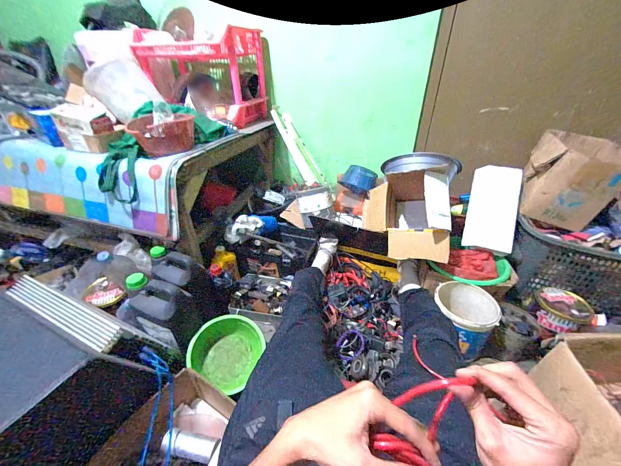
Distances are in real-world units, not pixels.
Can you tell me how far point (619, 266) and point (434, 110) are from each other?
2.801 feet

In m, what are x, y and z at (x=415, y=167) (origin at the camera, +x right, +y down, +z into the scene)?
(0.414, -0.258, 1.040)

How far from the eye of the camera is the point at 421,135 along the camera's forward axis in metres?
1.21

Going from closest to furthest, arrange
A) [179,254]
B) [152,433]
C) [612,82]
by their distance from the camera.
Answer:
1. [152,433]
2. [179,254]
3. [612,82]

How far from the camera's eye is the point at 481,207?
1027 millimetres

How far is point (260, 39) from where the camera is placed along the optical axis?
112.5 cm

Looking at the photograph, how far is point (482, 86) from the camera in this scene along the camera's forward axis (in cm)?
108.6

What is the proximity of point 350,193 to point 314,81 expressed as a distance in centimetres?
55.5

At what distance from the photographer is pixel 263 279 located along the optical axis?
109.5cm

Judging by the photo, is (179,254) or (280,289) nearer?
(179,254)

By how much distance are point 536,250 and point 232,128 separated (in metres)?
1.22

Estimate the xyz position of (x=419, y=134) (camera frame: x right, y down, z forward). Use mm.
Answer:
(500, -455, 1207)

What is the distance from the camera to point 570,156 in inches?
32.96

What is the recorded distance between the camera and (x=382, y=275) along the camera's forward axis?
44.39 inches

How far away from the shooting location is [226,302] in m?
0.99

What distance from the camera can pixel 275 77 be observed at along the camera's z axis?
4.045 ft

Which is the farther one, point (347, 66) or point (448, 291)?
point (347, 66)

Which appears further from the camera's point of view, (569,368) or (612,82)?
(612,82)

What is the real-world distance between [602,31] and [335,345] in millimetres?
1384

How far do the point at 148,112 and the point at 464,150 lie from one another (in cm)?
128.5

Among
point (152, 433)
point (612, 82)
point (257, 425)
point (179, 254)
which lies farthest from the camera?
point (612, 82)

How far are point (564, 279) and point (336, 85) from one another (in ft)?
3.93

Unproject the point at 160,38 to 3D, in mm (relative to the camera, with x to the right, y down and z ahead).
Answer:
(-575, -747, 1006)
